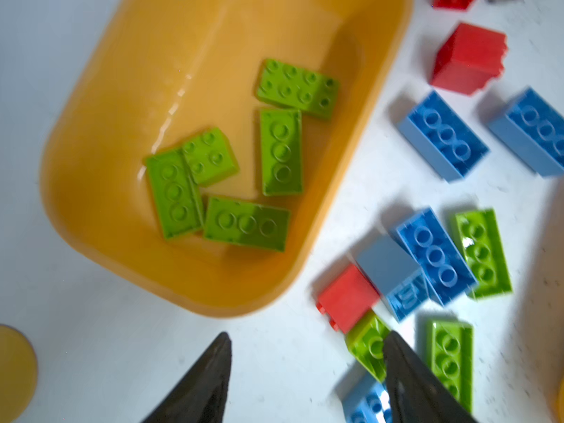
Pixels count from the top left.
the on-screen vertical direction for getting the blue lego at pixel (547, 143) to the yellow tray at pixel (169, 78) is up
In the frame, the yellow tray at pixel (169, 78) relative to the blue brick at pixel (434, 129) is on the left.
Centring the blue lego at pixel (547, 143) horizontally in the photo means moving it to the left.
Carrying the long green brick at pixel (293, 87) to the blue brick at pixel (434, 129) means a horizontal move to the right in the frame.
